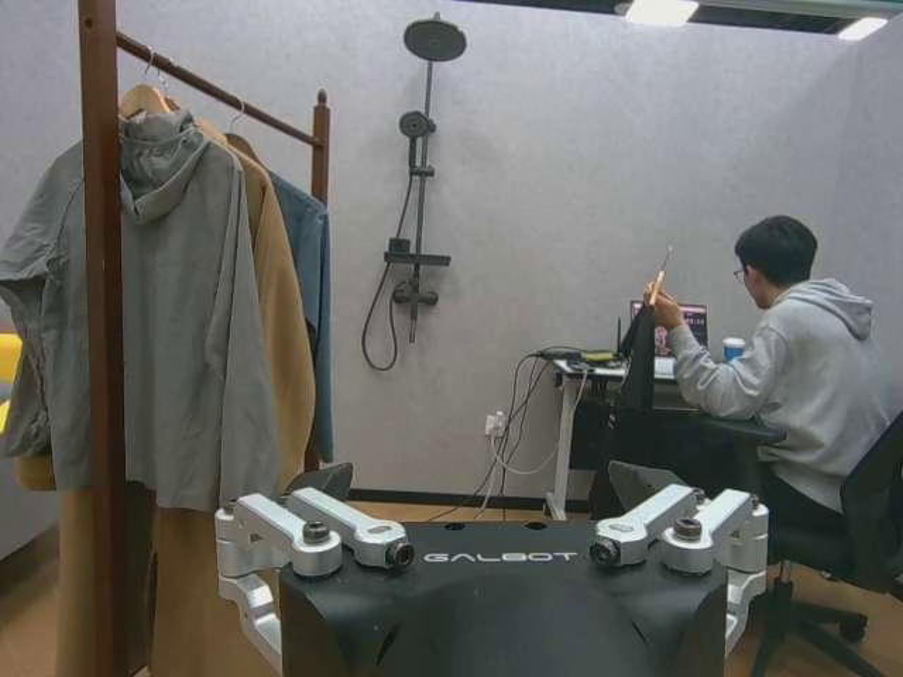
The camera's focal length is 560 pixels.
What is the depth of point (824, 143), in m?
2.37
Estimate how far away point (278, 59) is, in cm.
225.7
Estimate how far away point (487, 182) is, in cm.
234.9
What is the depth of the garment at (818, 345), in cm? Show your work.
Real span ≈ 39.3 cm
Opposite edges: (758, 417), (859, 297)
Span in the image = √((859 - 758)² + (417 - 297)²) = 157 px
Distance = focal length · real span / span in the image = 560 · 39.3 / 157 = 140.2 cm
